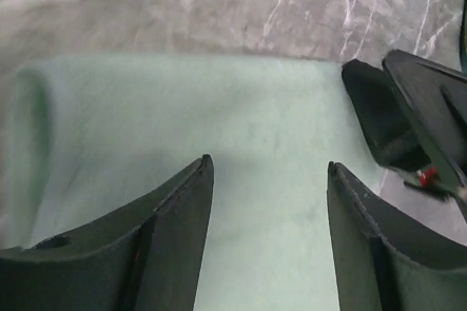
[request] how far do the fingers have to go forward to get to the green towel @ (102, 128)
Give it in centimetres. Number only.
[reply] 2.6
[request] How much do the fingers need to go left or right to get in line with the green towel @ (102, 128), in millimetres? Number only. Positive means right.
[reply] -72
